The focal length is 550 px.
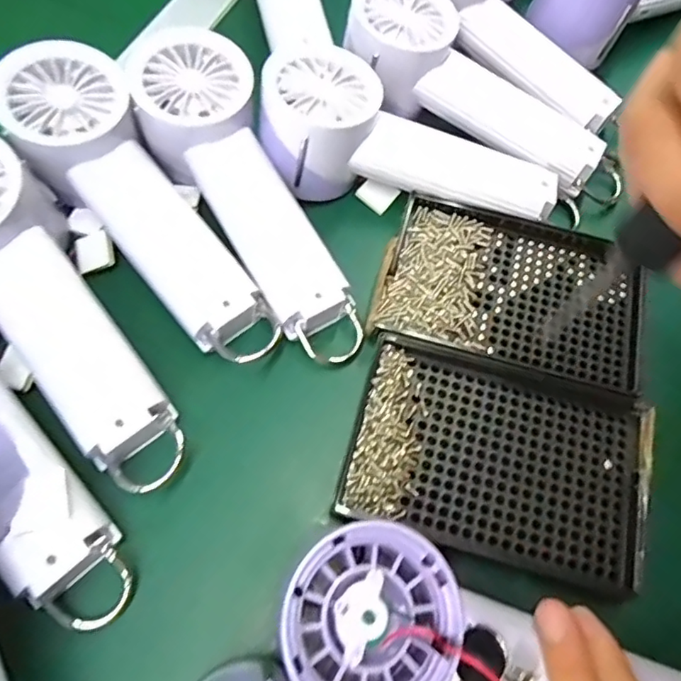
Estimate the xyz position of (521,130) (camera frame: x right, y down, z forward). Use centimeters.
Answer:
(11.1, -12.8, 32.4)

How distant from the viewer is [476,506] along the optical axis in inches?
10.05

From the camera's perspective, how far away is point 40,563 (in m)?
0.23

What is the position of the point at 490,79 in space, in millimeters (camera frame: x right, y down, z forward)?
(93, -162, 330)

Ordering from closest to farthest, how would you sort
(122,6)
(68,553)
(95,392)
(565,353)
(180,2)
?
1. (68,553)
2. (95,392)
3. (565,353)
4. (180,2)
5. (122,6)

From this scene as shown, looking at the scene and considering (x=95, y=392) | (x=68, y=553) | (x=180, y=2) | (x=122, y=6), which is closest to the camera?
(x=68, y=553)

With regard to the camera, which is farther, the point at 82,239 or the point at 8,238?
the point at 82,239

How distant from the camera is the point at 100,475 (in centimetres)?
26.0

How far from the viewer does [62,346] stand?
0.865 feet

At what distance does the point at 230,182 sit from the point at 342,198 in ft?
0.23

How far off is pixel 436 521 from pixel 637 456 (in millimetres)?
103

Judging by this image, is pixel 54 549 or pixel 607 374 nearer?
pixel 54 549

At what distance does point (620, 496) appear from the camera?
10.14 inches

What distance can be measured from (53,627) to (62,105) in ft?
0.79

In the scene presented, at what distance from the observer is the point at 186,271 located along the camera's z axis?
0.29 m

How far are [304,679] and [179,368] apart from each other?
0.530ft

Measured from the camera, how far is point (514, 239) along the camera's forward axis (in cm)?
30.9

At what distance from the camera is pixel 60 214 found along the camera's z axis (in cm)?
31.2

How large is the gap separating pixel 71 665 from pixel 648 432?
272mm

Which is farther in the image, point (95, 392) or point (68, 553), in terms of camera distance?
point (95, 392)

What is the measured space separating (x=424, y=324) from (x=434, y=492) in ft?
0.27

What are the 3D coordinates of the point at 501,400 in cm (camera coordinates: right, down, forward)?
(8.1, 3.0, 27.5)

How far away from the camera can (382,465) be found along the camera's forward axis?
0.26 metres
